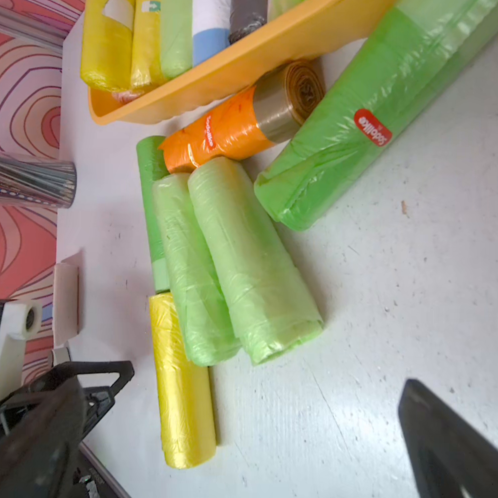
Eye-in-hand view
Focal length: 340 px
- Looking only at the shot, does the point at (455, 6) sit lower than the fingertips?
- no
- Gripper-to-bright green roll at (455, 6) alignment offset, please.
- right 9.1 cm; up 9.5 cm
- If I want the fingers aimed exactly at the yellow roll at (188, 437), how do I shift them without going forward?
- left 4.4 cm; down 19.7 cm
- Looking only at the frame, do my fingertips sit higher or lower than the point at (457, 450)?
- higher
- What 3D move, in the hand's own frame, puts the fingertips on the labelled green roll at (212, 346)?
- left 2.3 cm; down 11.0 cm; forward 11.8 cm
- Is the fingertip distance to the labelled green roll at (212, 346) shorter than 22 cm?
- yes
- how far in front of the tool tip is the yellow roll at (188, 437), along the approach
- approx. 10.7 cm
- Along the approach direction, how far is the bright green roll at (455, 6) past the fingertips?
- approx. 10.3 cm
